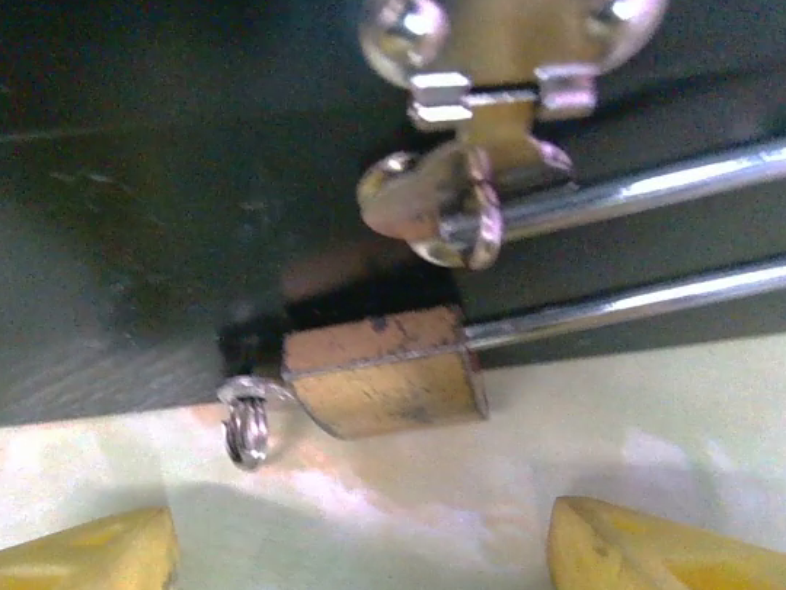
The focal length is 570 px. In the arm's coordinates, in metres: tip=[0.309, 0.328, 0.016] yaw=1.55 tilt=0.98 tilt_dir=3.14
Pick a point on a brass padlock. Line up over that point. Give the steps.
Brass padlock: pixel (383, 378)
Going straight down, the gripper lands at: (362, 536)
Gap right in the picture: about 0.004 m
Gap up in the picture: about 0.017 m
Picture right, in the arm's axes = (cos(yaw), sin(yaw)) = (cos(1.55), sin(1.55)) = (0.021, 1.000)
Picture up, in the arm's axes = (-sin(yaw), cos(yaw)) = (-1.000, 0.021)
Move = gap right * picture right + gap up * picture up = 0.004 * (0.021, 1.000) + 0.017 * (-1.000, 0.021) = (-0.017, 0.004) m
Target = tip + move = (0.309, 0.328) + (-0.017, 0.004) = (0.292, 0.332) m
Distance to move = sqrt((-0.017)^2 + 0.004^2) = 0.017 m
Lined up to begin with (within 0.02 m)? 0.017 < 0.02, so yes
